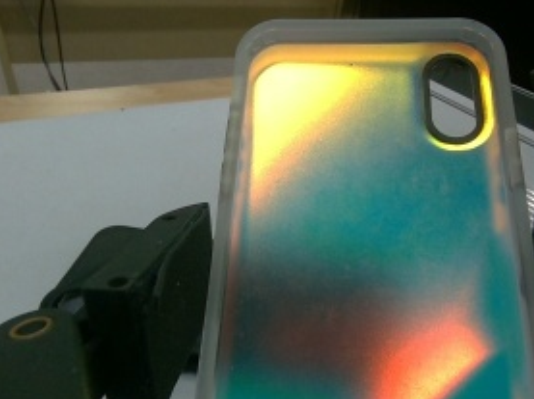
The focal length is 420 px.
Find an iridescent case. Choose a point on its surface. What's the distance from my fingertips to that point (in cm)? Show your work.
Where the fingertips would meet: at (363, 251), depth ≈ 11.4 cm
Iridescent case: at (374, 342), depth ≈ 8.1 cm
Ahead = object depth − fingertip depth = 8.1 − 11.4 = -3.3 cm
Right of the fingertips ≈ 0.0 cm
Down from the fingertips ≈ 1.6 cm
Straight-line distance = √(ahead² + right² + down²) = √((-3.3)² + 0.0² + 1.6²) = 3.7 cm
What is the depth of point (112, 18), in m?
0.930
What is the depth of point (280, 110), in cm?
9.7
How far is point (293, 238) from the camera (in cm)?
8.8
